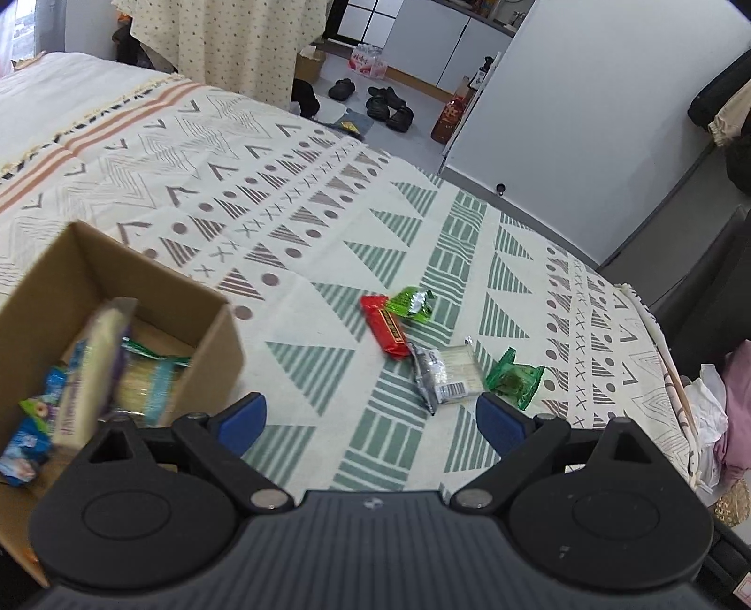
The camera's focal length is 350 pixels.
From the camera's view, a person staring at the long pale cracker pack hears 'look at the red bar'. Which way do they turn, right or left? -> Right.
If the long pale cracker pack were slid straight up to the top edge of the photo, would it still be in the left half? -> Yes.
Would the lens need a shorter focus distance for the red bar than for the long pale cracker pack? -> No.
